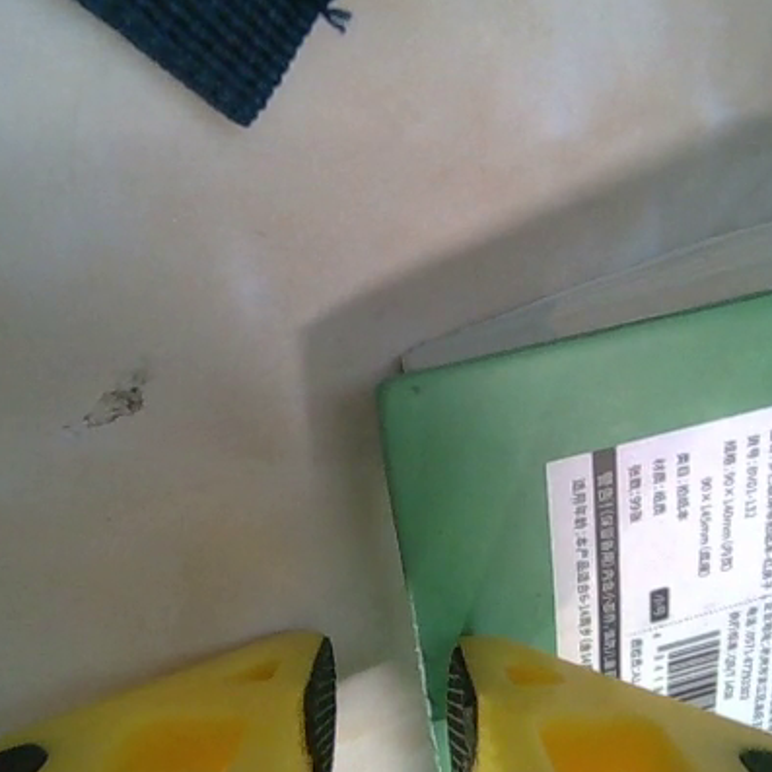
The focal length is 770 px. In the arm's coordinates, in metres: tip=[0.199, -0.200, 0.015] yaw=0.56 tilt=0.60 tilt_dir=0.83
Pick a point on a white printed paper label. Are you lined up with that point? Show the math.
White printed paper label: pixel (702, 539)
Going straight down, the gripper lands at: (375, 653)
Gap right in the image ≈ 0.033 m
Gap up in the image ≈ 0.016 m
Image right, in the arm's axes = (cos(yaw), sin(yaw)) = (cos(0.56), sin(0.56)) = (0.847, 0.531)
Image up, in the arm's axes = (-sin(yaw), cos(yaw)) = (-0.531, 0.847)
Move = gap right * image right + gap up * image up = 0.033 * (0.847, 0.531) + 0.016 * (-0.531, 0.847) = (0.019, 0.031) m
Goal = tip + move = (0.199, -0.200) + (0.019, 0.031) = (0.218, -0.169) m
Length of the move = sqrt(0.019^2 + 0.031^2) = 0.036 m
Lined up (within 0.02 m)? 0.036 >= 0.02, so no
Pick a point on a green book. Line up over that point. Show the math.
Green book: pixel (741, 506)
Going straight down, the gripper lands at: (375, 653)
Gap right in the image ≈ 0.037 m
Gap up in the image ≈ 0.020 m
Image right, in the arm's axes = (cos(yaw), sin(yaw)) = (cos(0.56), sin(0.56)) = (0.847, 0.531)
Image up, in the arm's axes = (-sin(yaw), cos(yaw)) = (-0.531, 0.847)
Move = gap right * image right + gap up * image up = 0.037 * (0.847, 0.531) + 0.020 * (-0.531, 0.847) = (0.021, 0.037) m
Goal = tip + move = (0.199, -0.200) + (0.021, 0.037) = (0.220, -0.163) m
Length of the move = sqrt(0.021^2 + 0.037^2) = 0.043 m
Lined up before moving (within 0.02 m)? 0.043 >= 0.02, so no
